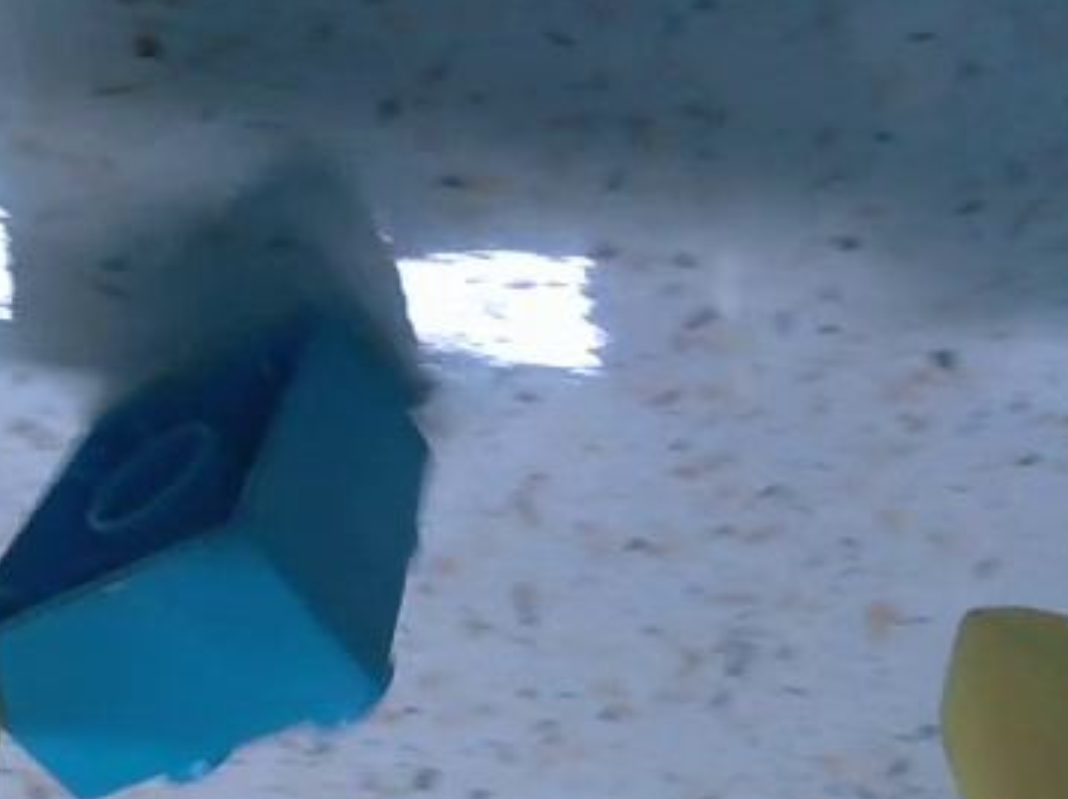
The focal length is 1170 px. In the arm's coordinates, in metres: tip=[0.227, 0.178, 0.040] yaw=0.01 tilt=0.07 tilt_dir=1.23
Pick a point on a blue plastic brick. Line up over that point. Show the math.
Blue plastic brick: at (192, 597)
Going straight down, the gripper lands at: (453, 448)
Gap right in the picture ≈ -0.021 m
Gap up in the picture ≈ 0.008 m (as if seen from straight overhead; perspective puts the point's pixel below the landing spot)
Picture right, in the arm's axes = (cos(yaw), sin(yaw)) = (cos(0.01), sin(0.01)) = (1.000, 0.010)
Picture up, in the arm's axes = (-sin(yaw), cos(yaw)) = (-0.010, 1.000)
Move = gap right × picture right + gap up × picture up = -0.021 × (1.000, 0.010) + 0.008 × (-0.010, 1.000) = (-0.021, 0.008) m
Target = tip + move = (0.227, 0.178) + (-0.021, 0.008) = (0.206, 0.186) m
Distance to move = √((-0.021)² + 0.008²) = 0.022 m
Lined up before moving (within 0.02 m)? 0.022 ≥ 0.02, so no
